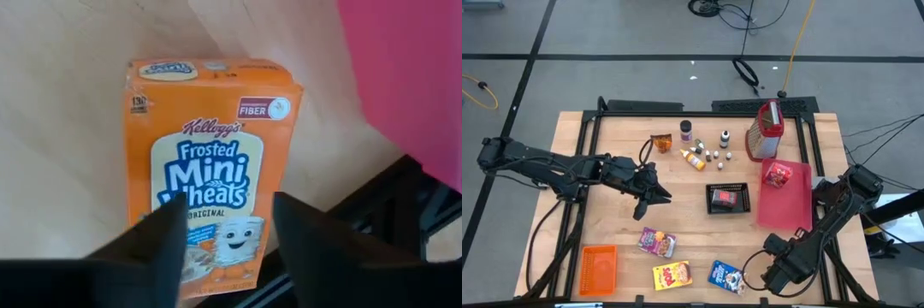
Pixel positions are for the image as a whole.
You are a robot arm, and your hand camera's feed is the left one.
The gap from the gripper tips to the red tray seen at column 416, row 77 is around 8 centimeters.
